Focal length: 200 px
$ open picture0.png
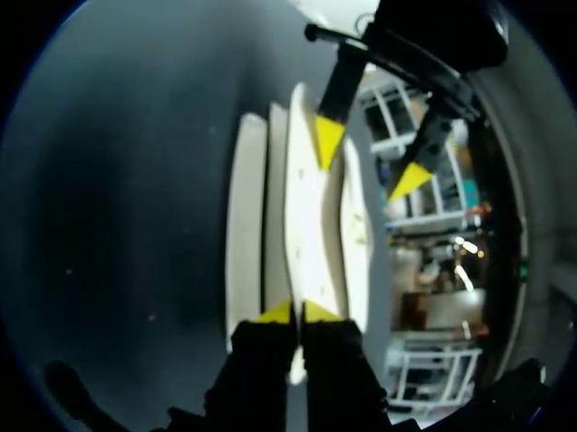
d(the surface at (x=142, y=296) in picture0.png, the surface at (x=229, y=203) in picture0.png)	3.3 inches.
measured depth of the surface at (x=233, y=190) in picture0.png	5.4 inches.
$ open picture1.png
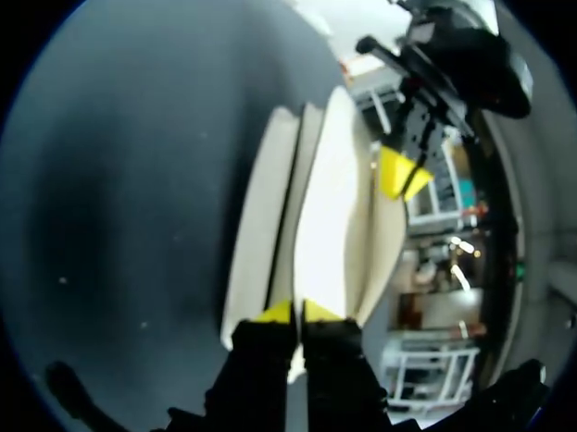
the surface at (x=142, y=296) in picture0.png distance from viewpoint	3.0 inches.
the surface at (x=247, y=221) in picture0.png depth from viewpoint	5.3 inches.
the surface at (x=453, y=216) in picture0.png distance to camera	71.5 inches.
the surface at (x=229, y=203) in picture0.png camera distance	5.2 inches.
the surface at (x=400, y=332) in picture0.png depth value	99.0 inches.
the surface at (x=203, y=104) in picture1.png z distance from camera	5.1 inches.
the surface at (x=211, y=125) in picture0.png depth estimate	5.1 inches.
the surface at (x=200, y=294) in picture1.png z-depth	4.2 inches.
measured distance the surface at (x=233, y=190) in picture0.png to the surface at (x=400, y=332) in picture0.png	143.5 inches.
